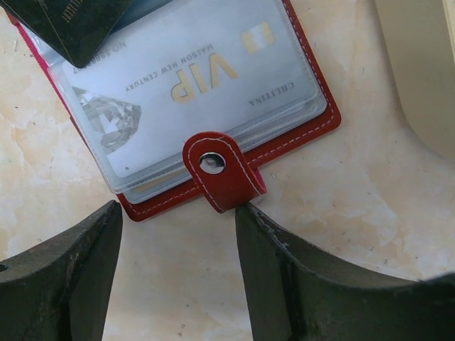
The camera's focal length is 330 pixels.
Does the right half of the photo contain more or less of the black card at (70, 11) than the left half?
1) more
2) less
2
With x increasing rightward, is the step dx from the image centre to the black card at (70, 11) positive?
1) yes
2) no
2
